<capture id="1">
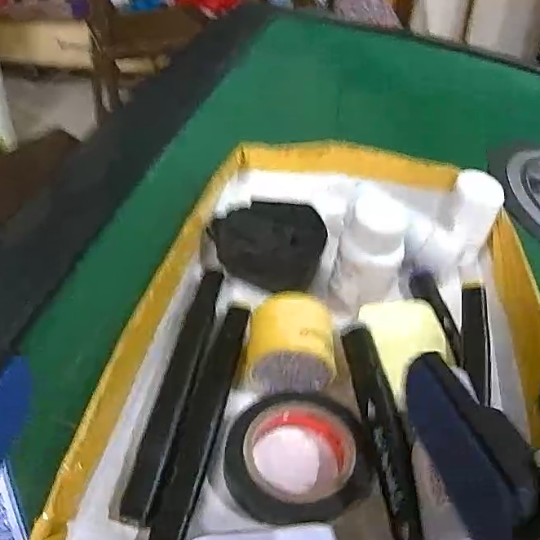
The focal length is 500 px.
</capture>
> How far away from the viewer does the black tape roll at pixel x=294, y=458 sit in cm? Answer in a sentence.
I'd estimate 19.9 cm.
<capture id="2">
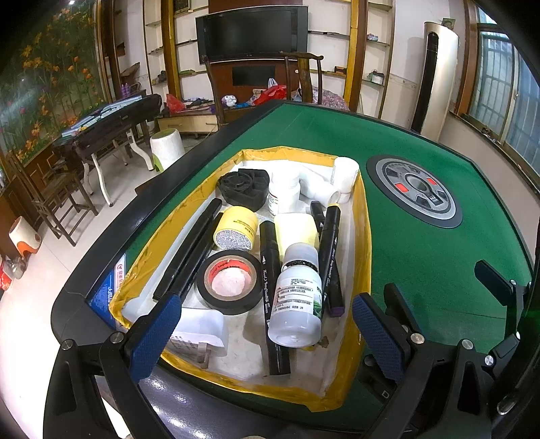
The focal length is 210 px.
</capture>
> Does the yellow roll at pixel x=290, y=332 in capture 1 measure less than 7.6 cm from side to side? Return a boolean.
true
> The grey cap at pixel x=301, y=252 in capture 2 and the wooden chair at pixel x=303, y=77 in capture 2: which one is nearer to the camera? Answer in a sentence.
The grey cap is closest.
